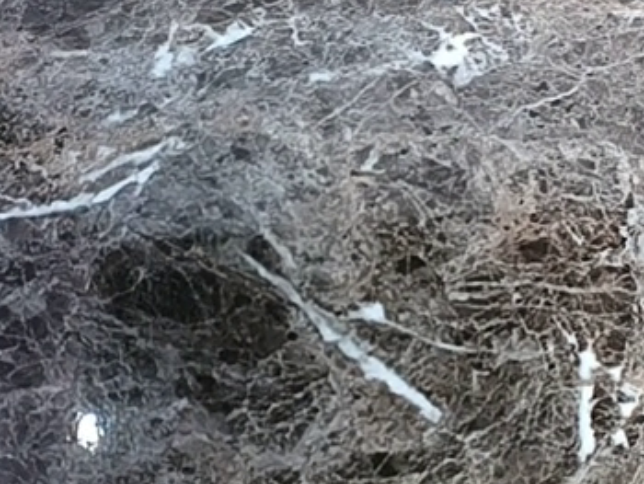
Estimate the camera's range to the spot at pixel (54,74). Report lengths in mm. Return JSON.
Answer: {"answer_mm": 236}
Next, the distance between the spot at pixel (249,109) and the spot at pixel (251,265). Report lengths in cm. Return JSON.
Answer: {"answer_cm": 6.2}
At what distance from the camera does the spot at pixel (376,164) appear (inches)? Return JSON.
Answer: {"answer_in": 9.0}
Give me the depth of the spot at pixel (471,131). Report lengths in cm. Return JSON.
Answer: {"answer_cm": 23.4}
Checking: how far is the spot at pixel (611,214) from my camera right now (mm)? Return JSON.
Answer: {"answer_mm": 225}
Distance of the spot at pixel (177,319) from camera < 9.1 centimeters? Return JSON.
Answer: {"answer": false}
